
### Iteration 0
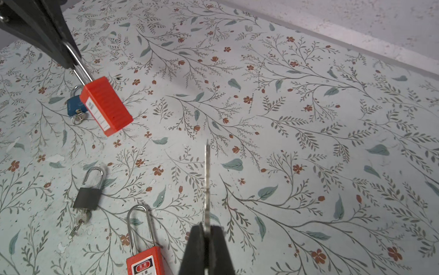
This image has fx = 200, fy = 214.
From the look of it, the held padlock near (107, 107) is 168 mm from the camera.
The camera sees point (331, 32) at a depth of 476 mm.

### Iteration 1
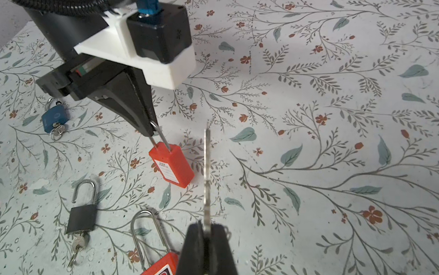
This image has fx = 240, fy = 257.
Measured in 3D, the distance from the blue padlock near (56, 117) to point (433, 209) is 498 mm.
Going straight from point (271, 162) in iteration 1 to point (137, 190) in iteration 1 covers 172 mm.
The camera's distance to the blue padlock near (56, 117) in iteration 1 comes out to 375 mm.
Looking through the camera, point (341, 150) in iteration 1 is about 281 mm away.
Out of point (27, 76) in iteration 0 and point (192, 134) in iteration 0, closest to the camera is point (192, 134) in iteration 0.
